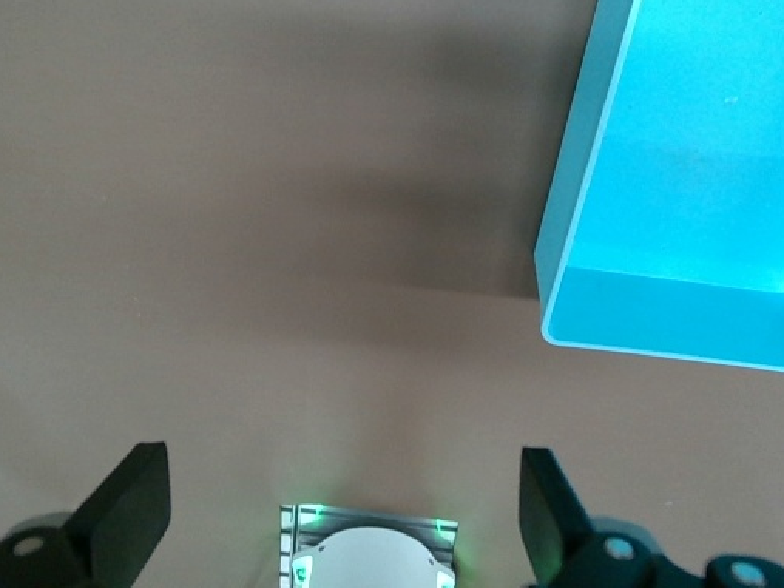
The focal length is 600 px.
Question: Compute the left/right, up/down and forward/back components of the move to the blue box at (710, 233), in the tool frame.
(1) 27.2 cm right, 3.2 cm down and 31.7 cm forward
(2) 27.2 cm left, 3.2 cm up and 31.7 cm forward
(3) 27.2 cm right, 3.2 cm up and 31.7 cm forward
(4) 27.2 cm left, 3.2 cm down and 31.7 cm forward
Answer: (3)

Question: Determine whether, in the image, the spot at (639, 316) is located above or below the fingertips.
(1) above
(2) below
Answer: (1)

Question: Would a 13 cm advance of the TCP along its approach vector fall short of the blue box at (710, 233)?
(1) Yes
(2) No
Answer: (1)

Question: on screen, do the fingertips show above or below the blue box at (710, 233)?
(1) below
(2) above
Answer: (1)

